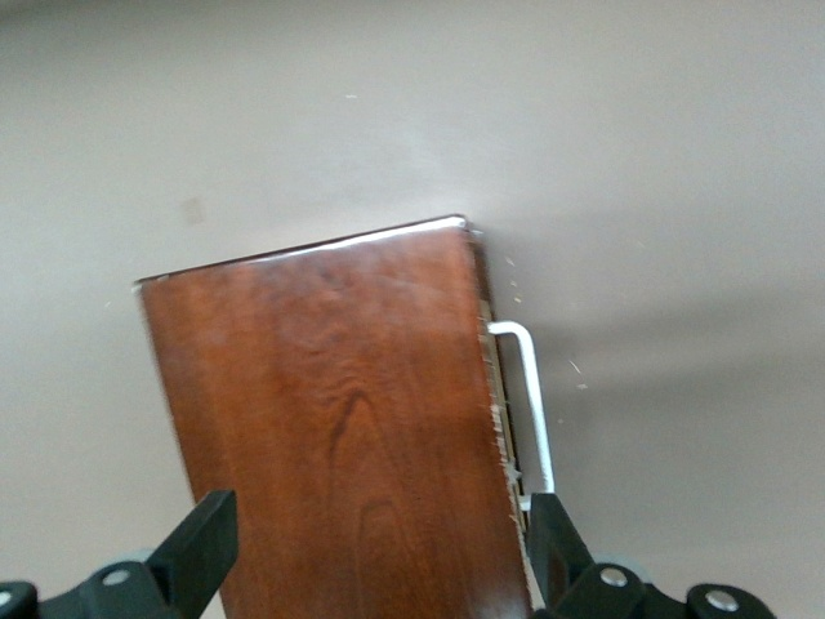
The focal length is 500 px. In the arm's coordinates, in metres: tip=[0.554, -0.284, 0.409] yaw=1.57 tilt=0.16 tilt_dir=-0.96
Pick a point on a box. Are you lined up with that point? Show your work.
Box: at (335, 427)
Spot straight below the gripper: (438, 350)
Offset right in the picture ≈ -0.080 m
Offset up in the picture ≈ -0.061 m
Picture right, in the arm's axes = (cos(yaw), sin(yaw)) = (cos(1.57), sin(1.57)) = (0.001, 1.000)
Picture up, in the arm's axes = (-sin(yaw), cos(yaw)) = (-1.000, 0.001)
Move = offset right × picture right + offset up × picture up = -0.080 × (0.001, 1.000) + (-0.061) × (-1.000, 0.001) = (0.061, -0.080) m
Target = tip + move = (0.554, -0.284) + (0.061, -0.080) = (0.615, -0.364) m
Length of the move = √(0.061² + (-0.080)²) = 0.101 m
Lined up (within 0.02 m)? 0.101 ≥ 0.02, so no
